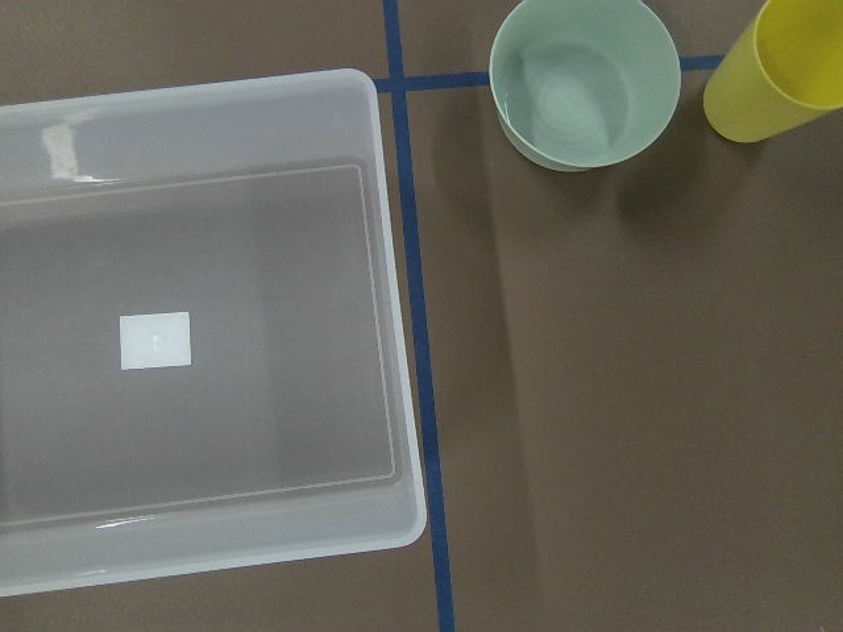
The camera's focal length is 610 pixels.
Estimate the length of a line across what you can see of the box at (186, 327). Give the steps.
Actual size ≈ 24.1 cm
Opposite edges: (158, 89), (215, 569)
Size in pixels = √((215 - 158)² + (569 - 89)²) = 483 px
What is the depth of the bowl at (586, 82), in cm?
38.5
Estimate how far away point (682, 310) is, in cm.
41.6
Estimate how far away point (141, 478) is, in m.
0.396
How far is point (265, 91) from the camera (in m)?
0.318
